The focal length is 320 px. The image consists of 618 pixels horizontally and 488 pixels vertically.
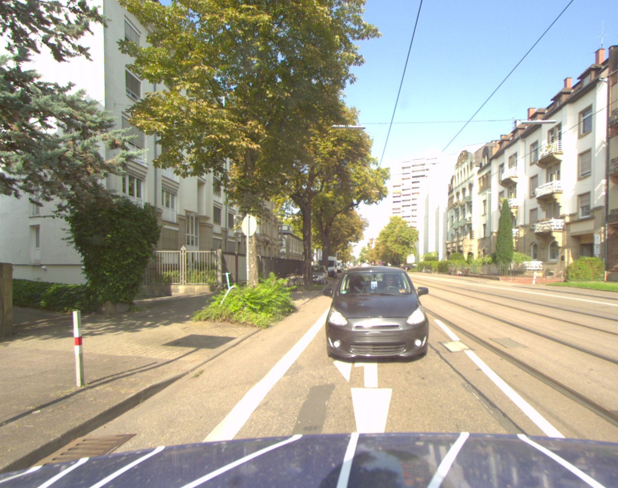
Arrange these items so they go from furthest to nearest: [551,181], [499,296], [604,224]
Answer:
[551,181]
[604,224]
[499,296]

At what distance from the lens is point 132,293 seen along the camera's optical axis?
987cm

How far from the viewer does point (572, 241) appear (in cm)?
2513

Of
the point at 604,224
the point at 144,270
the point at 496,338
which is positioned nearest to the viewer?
the point at 496,338

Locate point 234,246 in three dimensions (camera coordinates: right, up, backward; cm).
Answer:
(-774, -41, -3674)

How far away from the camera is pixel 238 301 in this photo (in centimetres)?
902

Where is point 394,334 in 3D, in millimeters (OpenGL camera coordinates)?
(1240, -1294, -4436)

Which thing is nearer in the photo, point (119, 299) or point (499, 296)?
point (119, 299)

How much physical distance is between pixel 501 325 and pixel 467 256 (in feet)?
152

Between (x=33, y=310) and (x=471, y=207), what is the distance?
51.7m

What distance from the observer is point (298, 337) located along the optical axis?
7.69 m

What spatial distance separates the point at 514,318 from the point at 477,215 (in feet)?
142

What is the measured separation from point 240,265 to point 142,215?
34.8ft

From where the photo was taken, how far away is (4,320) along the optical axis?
22.5 ft

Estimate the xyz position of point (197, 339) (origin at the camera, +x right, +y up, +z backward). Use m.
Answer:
(-2.42, -2.15, -7.49)

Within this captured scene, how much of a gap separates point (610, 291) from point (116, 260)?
21.6 meters

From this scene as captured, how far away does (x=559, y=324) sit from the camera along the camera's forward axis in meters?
7.54

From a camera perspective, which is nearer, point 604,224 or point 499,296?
point 499,296

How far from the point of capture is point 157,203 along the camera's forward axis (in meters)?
22.9

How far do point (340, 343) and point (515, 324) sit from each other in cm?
561

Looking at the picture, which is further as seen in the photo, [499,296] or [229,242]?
[229,242]

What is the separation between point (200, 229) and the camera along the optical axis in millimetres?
29988

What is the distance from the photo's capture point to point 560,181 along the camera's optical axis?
26.3 m
